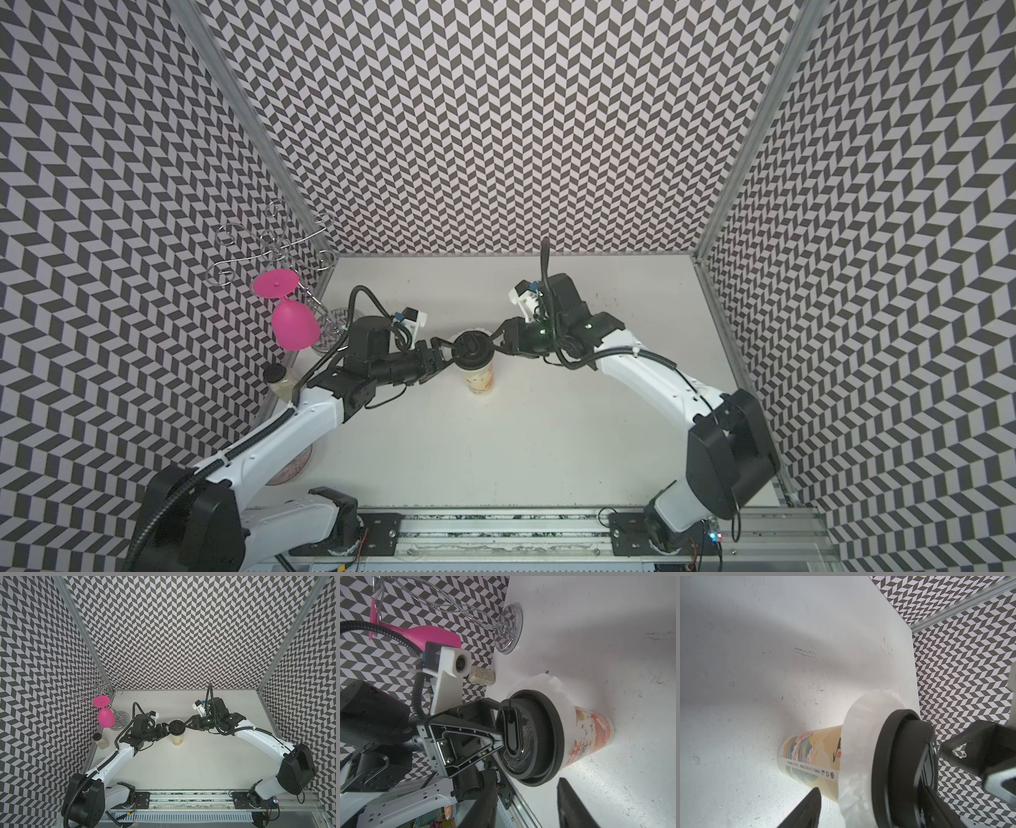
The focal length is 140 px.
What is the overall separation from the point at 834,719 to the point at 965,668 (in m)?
0.688

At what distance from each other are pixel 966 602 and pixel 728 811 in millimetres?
927

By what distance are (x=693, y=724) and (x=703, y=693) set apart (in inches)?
1.19

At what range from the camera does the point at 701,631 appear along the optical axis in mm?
168

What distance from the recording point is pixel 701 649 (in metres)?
0.166

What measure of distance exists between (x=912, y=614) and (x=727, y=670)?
0.736 m

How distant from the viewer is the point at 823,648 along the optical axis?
0.292 metres

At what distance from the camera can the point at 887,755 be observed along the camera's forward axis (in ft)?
0.264

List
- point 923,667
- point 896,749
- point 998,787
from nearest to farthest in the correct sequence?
point 896,749 → point 998,787 → point 923,667

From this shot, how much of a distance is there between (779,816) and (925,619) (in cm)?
86.1

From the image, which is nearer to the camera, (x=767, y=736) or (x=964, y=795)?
(x=767, y=736)

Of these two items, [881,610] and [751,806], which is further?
[881,610]

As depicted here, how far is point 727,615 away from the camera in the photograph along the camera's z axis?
7.32 inches

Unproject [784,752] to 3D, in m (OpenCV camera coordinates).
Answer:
(-0.080, 0.060, 0.186)

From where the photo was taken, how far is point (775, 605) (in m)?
0.231

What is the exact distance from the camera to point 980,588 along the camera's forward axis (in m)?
0.535

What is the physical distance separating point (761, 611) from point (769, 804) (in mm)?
248

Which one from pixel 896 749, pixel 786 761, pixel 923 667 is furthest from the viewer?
pixel 923 667

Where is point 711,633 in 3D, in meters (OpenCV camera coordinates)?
(-0.152, -0.071, 0.174)

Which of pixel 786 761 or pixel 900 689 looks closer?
pixel 786 761

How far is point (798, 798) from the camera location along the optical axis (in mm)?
217

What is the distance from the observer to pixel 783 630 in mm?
235

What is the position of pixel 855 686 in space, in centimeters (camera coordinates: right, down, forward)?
(2.2, -3.6, 35.3)
